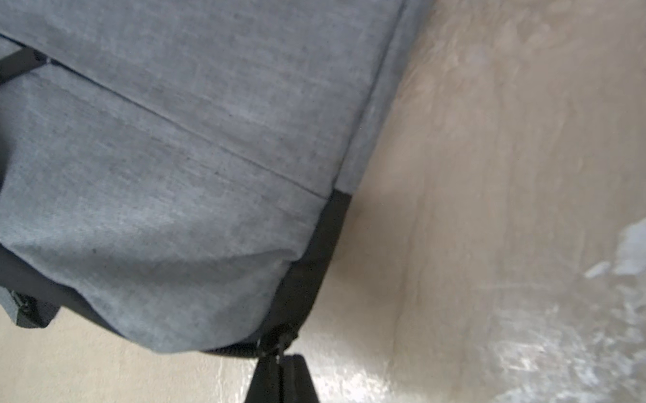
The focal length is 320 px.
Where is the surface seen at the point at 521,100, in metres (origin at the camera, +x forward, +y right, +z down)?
(0.114, 0.064, -0.031)

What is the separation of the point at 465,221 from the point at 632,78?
60 millimetres

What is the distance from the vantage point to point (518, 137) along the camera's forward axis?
0.377 ft

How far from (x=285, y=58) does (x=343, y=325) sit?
9.4 centimetres

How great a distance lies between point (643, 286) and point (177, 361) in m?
0.174

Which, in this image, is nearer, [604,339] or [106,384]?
[604,339]

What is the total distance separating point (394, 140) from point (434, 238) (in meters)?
0.035

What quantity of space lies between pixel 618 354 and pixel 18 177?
0.696 feet

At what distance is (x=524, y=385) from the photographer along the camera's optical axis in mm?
118

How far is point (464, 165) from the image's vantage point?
118 mm

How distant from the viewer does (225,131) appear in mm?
103

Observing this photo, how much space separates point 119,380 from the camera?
0.508 feet

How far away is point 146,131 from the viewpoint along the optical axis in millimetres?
102

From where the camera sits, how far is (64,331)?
16.2cm

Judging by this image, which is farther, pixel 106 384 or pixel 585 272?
pixel 106 384

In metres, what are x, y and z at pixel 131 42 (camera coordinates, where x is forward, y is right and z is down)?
(0.104, -0.067, -0.052)

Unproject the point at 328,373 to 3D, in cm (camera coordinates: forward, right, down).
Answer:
(13.1, 0.1, 6.4)

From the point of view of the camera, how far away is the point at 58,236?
10.7cm

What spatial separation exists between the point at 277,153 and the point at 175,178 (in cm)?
3.5

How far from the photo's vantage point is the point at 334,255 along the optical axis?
0.421 ft
